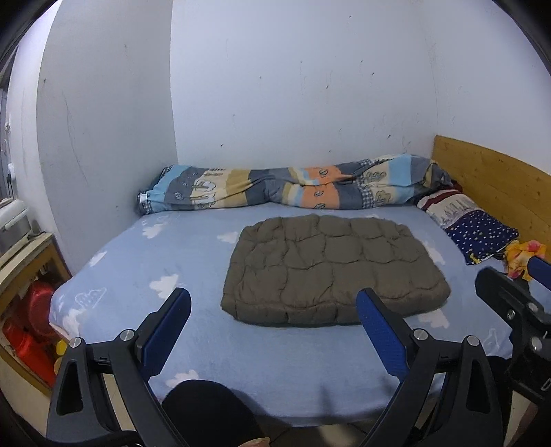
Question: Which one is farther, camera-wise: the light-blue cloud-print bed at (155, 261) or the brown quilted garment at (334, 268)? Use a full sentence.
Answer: Between the brown quilted garment at (334, 268) and the light-blue cloud-print bed at (155, 261), the one that lies farther from the camera is the light-blue cloud-print bed.

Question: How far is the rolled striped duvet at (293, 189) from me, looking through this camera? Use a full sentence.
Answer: The rolled striped duvet at (293, 189) lies at roughly 0.97m from the camera.

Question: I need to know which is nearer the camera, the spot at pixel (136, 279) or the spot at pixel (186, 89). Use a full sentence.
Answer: For the spot at pixel (136, 279) versus the spot at pixel (186, 89), closer to the camera is the spot at pixel (136, 279).

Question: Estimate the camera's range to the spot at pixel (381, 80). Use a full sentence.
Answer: From where the picture was taken, the spot at pixel (381, 80) is about 1.01m away.

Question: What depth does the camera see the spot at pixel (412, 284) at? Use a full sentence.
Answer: In this image, the depth of the spot at pixel (412, 284) is roughly 0.38m.

